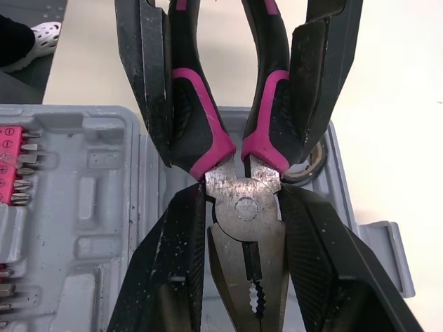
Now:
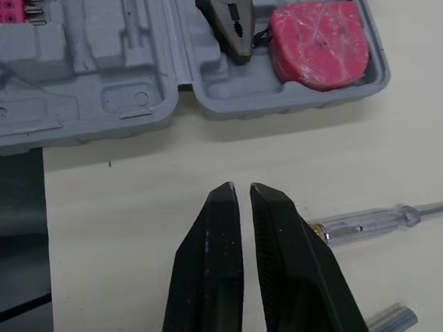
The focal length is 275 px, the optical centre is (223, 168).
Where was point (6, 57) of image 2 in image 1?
out of view
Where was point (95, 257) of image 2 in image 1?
out of view
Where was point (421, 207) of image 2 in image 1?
out of view
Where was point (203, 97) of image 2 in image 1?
out of view
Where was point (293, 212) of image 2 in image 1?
on the gripper
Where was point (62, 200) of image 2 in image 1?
out of view
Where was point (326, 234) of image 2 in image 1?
out of view
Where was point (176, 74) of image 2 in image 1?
out of view
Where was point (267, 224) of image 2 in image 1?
on the gripper
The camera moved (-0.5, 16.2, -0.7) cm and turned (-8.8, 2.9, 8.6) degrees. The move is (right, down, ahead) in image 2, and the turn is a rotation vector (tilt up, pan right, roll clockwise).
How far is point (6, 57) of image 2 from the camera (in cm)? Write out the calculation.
Match in image 1: out of view, so can't triangulate
Estimated depth: about 13.4 cm
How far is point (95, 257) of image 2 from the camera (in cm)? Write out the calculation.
Match in image 1: out of view, so can't triangulate
Estimated depth: about 13.8 cm
